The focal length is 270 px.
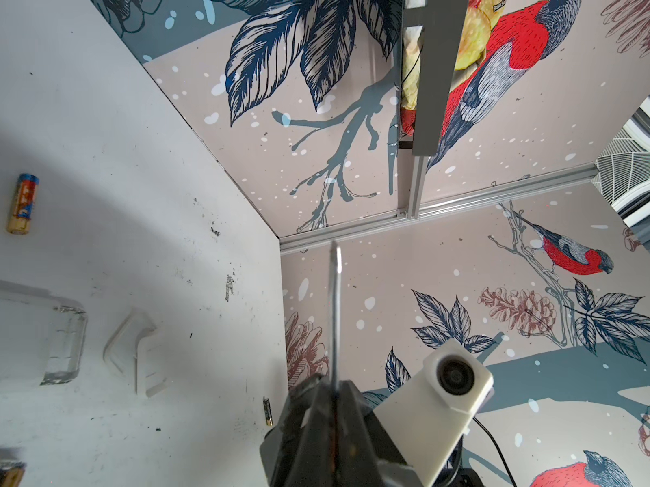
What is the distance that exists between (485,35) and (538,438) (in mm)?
719

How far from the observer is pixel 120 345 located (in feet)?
0.847

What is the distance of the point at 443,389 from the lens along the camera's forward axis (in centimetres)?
17.7

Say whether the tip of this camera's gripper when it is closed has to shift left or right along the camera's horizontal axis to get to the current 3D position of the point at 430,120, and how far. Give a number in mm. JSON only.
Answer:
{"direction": "right", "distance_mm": 137}

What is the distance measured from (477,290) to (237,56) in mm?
725

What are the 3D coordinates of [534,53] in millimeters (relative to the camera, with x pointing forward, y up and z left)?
(480, 323, -381)

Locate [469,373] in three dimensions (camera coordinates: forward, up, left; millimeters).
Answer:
(178, -80, -94)

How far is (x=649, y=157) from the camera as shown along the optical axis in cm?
163.5

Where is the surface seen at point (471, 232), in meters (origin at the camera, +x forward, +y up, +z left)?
(0.785, 0.031, -0.426)

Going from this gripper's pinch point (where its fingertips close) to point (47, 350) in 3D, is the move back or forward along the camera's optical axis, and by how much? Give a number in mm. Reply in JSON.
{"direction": "forward", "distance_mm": 96}

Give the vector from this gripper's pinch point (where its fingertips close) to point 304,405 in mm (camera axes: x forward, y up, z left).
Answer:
(18, -13, 10)

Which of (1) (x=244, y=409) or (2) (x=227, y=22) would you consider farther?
(1) (x=244, y=409)

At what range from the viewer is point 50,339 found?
19.3cm

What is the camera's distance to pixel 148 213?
0.328 meters

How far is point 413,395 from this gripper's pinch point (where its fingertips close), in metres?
0.119

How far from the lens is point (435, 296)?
735mm

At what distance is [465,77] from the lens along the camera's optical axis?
0.335 metres

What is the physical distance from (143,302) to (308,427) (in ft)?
0.960

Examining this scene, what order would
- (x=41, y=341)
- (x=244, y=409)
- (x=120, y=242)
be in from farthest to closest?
(x=244, y=409) → (x=120, y=242) → (x=41, y=341)

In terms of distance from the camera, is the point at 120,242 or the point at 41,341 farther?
the point at 120,242

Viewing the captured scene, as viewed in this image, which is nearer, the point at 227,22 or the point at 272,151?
the point at 227,22

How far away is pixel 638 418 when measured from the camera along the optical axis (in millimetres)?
551

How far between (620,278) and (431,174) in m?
0.509

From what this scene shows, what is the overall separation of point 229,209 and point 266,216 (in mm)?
238

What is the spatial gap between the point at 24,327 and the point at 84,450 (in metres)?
0.105

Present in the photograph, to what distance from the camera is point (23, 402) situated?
0.614 feet

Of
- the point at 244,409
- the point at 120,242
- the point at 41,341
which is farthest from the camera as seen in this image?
the point at 244,409
